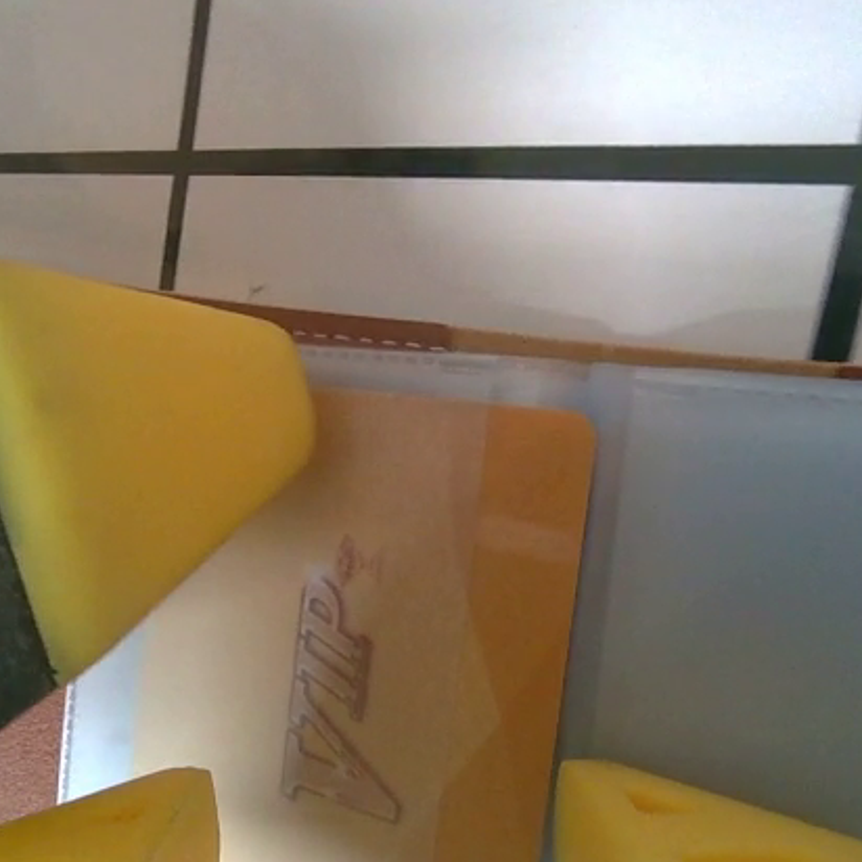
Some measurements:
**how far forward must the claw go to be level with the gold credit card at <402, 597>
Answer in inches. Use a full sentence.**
To be level with the gold credit card at <402, 597>, the gripper must still advance 0.8 inches.

